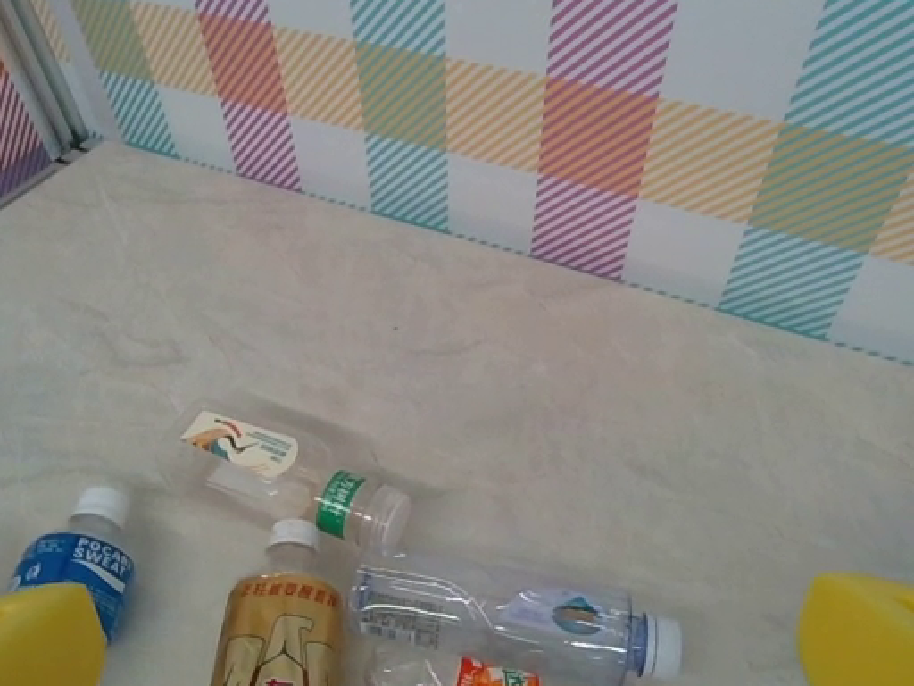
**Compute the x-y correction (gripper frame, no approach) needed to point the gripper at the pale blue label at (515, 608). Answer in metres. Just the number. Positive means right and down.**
0.043, 0.235

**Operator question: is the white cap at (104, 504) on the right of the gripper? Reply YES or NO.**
NO

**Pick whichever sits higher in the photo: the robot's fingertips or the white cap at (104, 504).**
the white cap at (104, 504)

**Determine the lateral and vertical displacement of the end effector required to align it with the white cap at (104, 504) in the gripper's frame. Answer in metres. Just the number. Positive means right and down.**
-0.208, 0.204

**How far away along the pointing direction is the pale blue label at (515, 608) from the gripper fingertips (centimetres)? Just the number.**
22.5

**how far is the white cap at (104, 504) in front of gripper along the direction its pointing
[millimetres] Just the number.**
278

